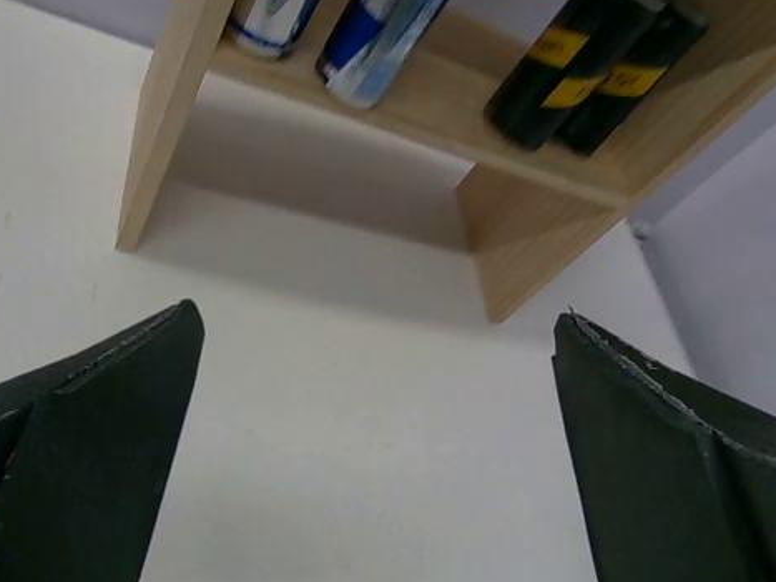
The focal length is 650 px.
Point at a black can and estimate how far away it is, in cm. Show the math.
Pixel: (682, 22)
Endpoints: (575, 150), (692, 5)
Span in pixels = √((692 - 575)² + (150 - 5)²) = 186 px
True span ≈ 13.9 cm
Depth = focal length × true span / span in pixels = 650 × 13.9 / 186 = 48.6 cm
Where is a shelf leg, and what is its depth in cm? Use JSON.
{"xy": [527, 230], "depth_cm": 68.7}
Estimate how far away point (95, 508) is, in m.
0.10
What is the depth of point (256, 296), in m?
0.57
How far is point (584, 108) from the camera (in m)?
0.53
